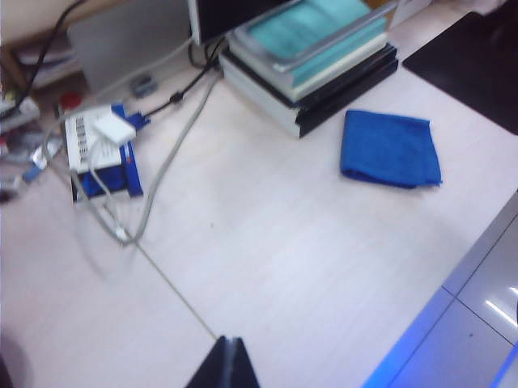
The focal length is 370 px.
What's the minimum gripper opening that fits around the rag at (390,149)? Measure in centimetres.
16.5
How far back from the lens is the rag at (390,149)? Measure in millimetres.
641
